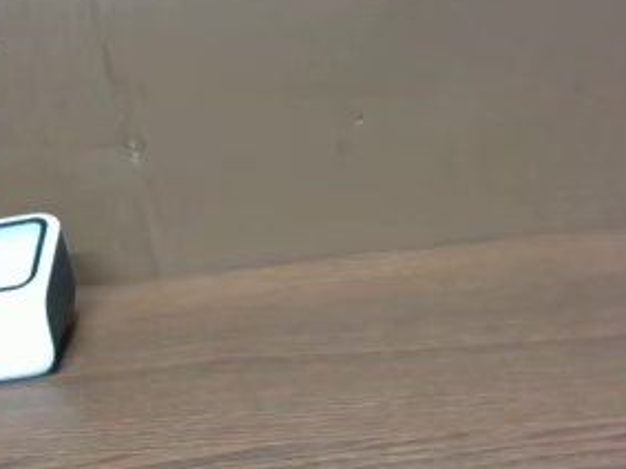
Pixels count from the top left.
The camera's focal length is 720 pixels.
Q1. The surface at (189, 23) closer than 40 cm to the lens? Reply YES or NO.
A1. NO

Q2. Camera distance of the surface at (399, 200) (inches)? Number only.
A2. 24.5

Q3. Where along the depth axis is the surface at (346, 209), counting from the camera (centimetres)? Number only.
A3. 62.5

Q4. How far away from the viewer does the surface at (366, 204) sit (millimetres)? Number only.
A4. 623

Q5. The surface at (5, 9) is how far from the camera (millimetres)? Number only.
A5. 569

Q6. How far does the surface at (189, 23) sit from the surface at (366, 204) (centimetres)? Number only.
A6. 20.7

